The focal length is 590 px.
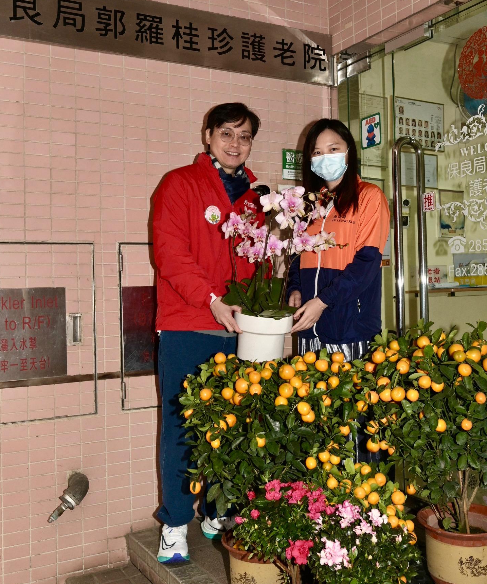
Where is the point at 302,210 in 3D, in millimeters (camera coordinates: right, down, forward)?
(187, -258, 1880)

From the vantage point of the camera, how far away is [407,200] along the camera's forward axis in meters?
2.78

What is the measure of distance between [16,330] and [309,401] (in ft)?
4.87

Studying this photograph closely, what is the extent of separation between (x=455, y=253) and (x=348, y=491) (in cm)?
136

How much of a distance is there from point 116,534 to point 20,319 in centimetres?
105

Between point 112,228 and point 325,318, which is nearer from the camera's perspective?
point 325,318

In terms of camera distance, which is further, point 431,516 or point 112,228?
point 112,228

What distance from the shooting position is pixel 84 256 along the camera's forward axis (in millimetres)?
2655

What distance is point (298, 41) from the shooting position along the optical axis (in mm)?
3143

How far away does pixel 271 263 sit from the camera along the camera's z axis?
208 centimetres

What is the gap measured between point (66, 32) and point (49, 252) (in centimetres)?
96

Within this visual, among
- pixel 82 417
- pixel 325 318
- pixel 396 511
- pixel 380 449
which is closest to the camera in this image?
pixel 396 511

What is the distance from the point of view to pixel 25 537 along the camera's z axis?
251cm

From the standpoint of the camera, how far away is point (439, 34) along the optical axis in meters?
2.56

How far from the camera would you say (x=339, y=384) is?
5.28 feet

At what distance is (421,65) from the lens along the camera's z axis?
2655 mm

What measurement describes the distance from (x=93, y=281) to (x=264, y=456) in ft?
4.54

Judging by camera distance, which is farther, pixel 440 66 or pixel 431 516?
pixel 440 66

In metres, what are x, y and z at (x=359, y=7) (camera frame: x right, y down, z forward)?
(0.59, -1.45, 3.02)

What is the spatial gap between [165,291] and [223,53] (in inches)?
52.9

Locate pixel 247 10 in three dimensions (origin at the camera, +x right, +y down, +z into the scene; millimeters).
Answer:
(19, -1437, 3039)

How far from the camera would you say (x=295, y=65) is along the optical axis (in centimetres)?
314

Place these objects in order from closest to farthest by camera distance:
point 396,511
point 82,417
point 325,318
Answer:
point 396,511, point 325,318, point 82,417
